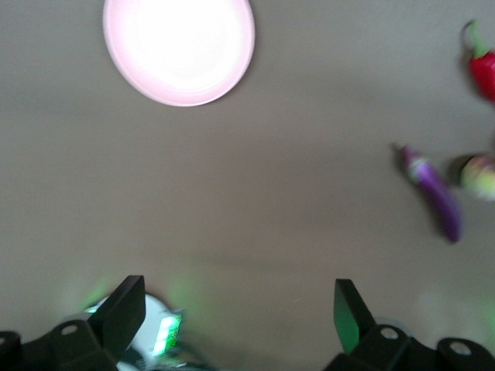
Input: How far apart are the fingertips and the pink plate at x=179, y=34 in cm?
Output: Approx. 40.5cm
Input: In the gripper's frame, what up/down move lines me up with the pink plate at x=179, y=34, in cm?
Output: 23.5cm up
